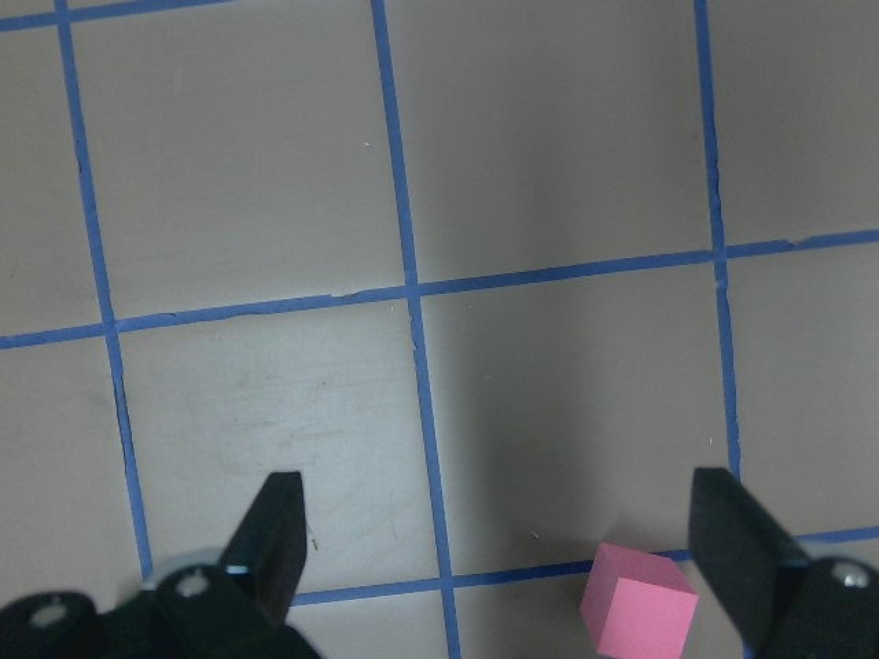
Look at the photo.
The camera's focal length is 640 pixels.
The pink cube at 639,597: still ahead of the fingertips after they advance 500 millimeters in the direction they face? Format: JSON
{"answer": false}
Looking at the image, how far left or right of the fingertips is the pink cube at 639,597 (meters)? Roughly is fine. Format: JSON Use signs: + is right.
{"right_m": 0.12}
